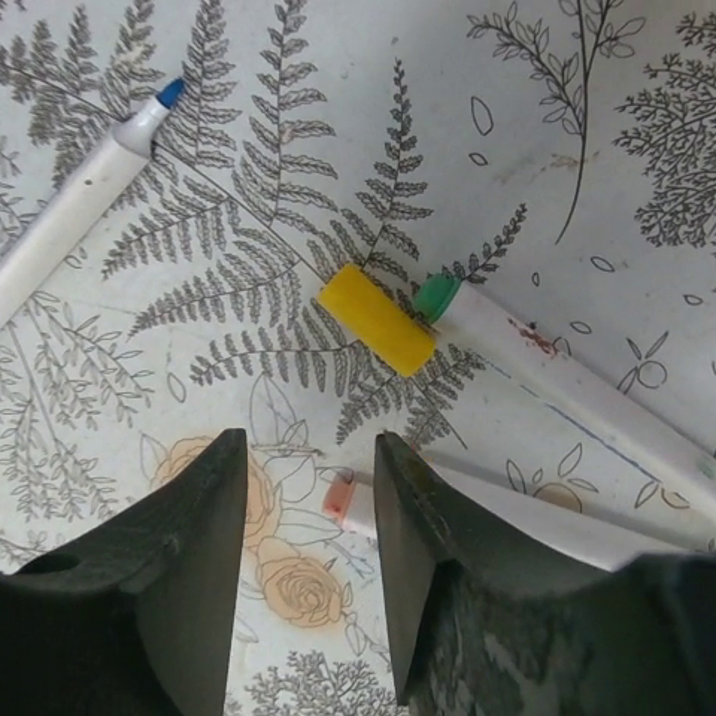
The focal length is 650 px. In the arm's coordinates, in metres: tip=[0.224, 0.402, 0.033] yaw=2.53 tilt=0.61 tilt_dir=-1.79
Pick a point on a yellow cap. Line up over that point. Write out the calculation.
Yellow cap: pixel (352, 299)
Spot straight below the gripper: (338, 395)
Offset right in the picture ~ 0.005 m
Offset up in the picture ~ 0.029 m
Picture right, in the arm's axes = (cos(yaw), sin(yaw)) = (cos(2.53), sin(2.53)) = (-0.819, 0.574)
Picture up, in the arm's axes = (-sin(yaw), cos(yaw)) = (-0.574, -0.819)
Move = offset right * picture right + offset up * picture up = 0.005 * (-0.819, 0.574) + 0.029 * (-0.574, -0.819) = (-0.021, -0.021) m
Goal = tip + move = (0.224, 0.402) + (-0.021, -0.021) = (0.203, 0.381) m
Distance to move = sqrt((-0.021)**2 + (-0.021)**2) = 0.030 m
Lined up before the move (within 0.02 m)? 0.030 >= 0.02, so no
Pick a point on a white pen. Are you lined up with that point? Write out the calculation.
White pen: pixel (108, 172)
Spot straight below the gripper: (338, 395)
Offset right in the picture ~ -0.057 m
Offset up in the picture ~ 0.059 m
Picture right, in the arm's axes = (cos(yaw), sin(yaw)) = (cos(2.53), sin(2.53)) = (-0.819, 0.574)
Picture up, in the arm's axes = (-sin(yaw), cos(yaw)) = (-0.574, -0.819)
Move = offset right * picture right + offset up * picture up = -0.057 * (-0.819, 0.574) + 0.059 * (-0.574, -0.819) = (0.013, -0.081) m
Goal = tip + move = (0.224, 0.402) + (0.013, -0.081) = (0.237, 0.321) m
Distance to move = sqrt(0.013**2 + (-0.081)**2) = 0.082 m
Lined up (within 0.02 m)? 0.082 >= 0.02, so no
